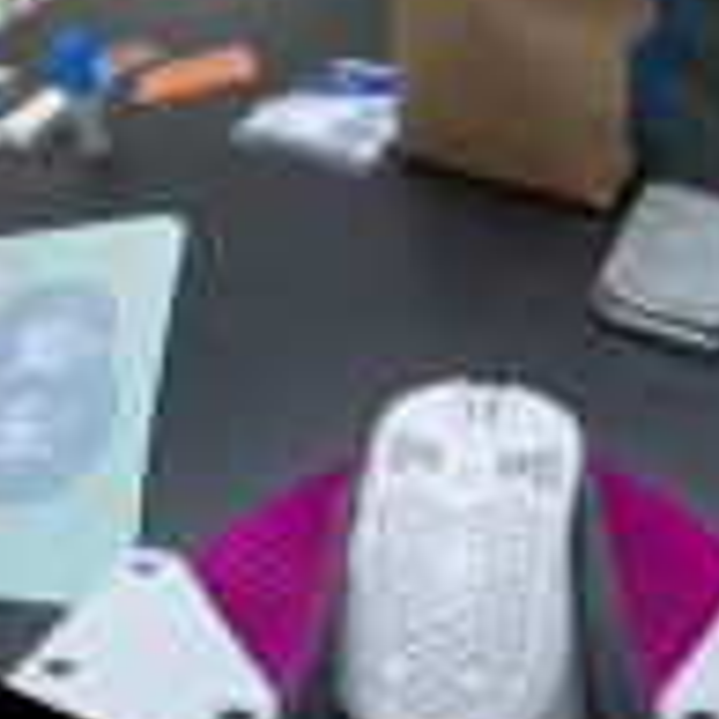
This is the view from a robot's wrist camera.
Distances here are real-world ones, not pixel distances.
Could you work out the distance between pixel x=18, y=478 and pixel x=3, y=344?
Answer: Around 8.3 cm
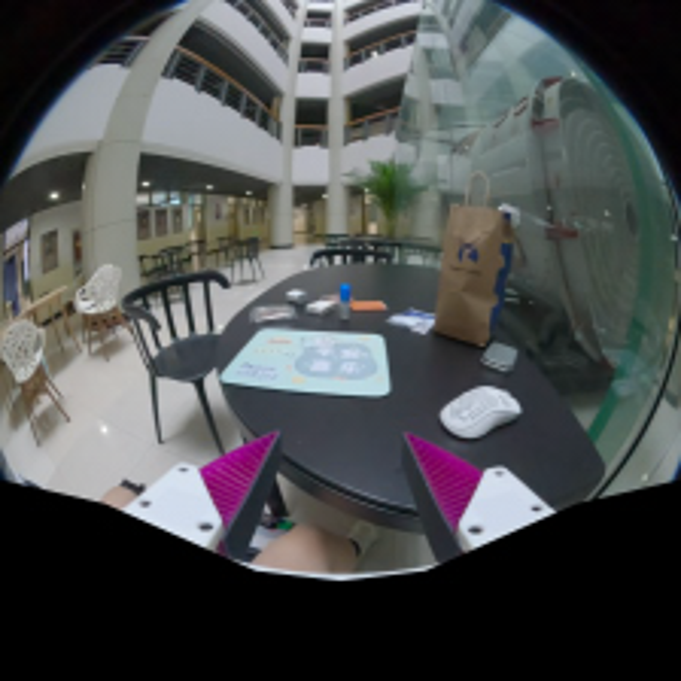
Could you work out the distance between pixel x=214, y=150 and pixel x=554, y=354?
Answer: Around 558.9 cm
